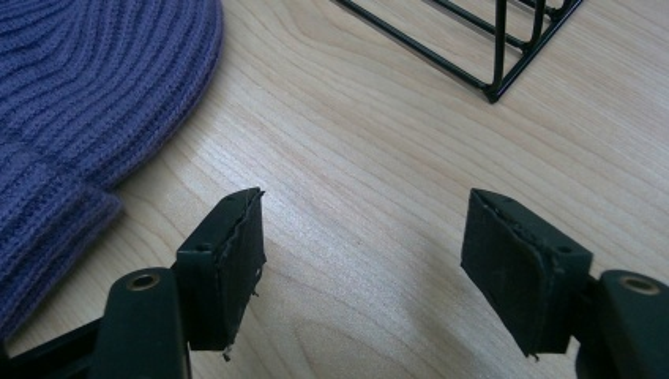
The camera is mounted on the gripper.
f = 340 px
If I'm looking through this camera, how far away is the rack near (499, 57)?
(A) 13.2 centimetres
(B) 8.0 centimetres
A
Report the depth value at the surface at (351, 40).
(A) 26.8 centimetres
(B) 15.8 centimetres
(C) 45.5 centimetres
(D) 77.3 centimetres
B
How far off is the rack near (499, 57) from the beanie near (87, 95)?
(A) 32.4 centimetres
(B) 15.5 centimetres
B
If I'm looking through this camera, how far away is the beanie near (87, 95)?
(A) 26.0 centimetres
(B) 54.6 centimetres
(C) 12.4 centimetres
C
